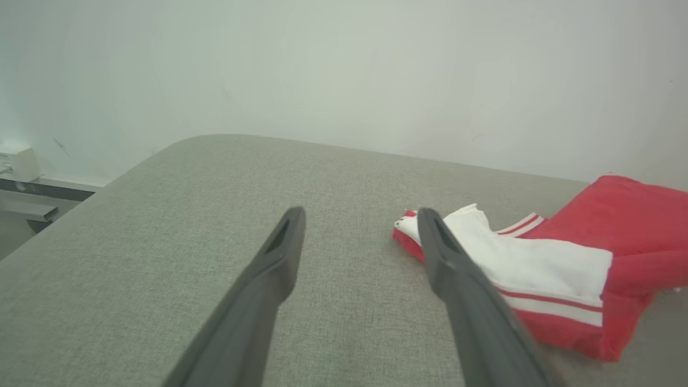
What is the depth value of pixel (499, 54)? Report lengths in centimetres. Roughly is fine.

58

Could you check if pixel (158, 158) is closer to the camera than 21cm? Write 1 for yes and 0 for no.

0

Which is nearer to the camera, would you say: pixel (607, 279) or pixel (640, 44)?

pixel (607, 279)

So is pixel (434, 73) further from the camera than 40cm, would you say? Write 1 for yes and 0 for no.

1

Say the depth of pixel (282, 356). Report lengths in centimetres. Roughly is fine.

18

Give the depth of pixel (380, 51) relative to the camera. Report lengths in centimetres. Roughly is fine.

59

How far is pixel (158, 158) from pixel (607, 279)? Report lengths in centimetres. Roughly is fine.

53

